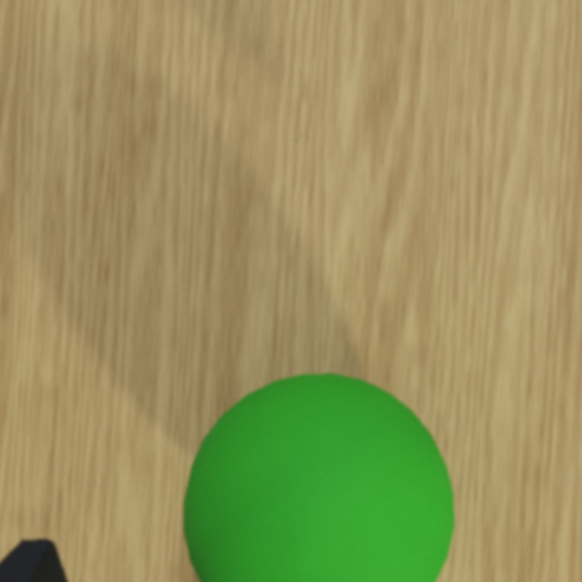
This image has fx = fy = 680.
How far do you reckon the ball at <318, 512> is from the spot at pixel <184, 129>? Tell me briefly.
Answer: roughly 12.8 centimeters
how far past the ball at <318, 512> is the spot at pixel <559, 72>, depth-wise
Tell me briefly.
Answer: About 6.4 centimeters.
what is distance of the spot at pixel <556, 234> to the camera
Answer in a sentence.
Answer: It's 19.7 centimeters away.
